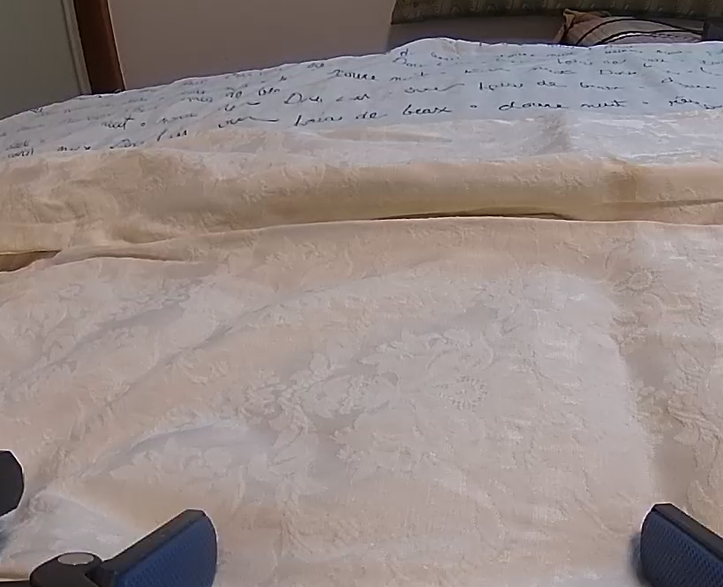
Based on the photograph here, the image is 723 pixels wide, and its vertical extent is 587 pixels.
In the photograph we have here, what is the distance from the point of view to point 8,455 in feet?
0.558

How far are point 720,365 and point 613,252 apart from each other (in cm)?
7.6

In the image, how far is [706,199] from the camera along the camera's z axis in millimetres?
251

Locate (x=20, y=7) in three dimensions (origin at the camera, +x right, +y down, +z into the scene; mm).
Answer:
(-815, -689, 1309)

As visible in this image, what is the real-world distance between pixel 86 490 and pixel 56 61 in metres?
1.606

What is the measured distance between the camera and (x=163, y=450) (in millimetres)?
182

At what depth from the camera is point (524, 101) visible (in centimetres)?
41.5

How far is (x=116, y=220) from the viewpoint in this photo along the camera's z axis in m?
0.315

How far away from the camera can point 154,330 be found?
0.242 m

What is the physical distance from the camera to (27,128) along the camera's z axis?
645 mm

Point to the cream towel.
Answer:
[439, 372]

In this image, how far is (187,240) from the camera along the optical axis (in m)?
0.300

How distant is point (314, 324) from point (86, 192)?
0.173m

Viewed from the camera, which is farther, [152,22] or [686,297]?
[152,22]

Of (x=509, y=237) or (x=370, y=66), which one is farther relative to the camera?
(x=370, y=66)

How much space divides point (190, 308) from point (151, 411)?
0.196ft

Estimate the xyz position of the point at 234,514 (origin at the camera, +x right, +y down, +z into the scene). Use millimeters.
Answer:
(-32, 54, 155)

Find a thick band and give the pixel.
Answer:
[483,169]

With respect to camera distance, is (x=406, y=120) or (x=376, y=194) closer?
(x=376, y=194)
